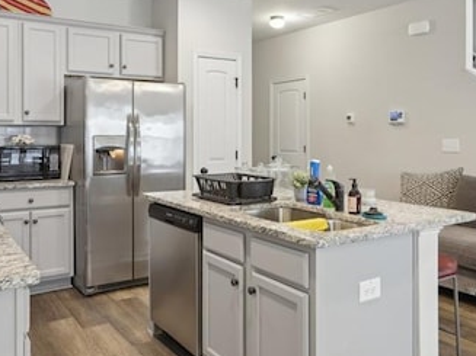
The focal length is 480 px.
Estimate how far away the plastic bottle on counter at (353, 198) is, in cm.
231.6
